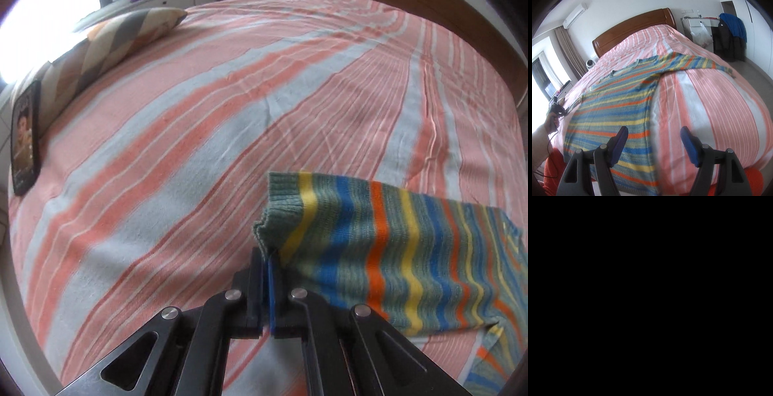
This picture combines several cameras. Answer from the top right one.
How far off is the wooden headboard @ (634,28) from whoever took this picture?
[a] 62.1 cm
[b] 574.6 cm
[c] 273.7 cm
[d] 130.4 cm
[d]

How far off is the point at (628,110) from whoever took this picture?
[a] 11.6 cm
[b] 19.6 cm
[b]

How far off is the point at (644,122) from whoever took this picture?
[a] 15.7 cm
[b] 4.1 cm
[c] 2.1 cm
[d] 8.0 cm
[a]

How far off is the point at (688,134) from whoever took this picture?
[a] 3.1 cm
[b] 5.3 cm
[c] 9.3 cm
[c]

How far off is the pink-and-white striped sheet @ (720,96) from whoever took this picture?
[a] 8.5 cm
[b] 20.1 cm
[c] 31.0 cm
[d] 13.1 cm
[d]

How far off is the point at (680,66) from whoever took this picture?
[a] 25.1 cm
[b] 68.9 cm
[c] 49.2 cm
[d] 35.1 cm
[a]

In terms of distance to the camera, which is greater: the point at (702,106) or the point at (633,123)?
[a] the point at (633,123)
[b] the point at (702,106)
[a]

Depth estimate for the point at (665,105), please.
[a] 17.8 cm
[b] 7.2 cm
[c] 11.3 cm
[a]

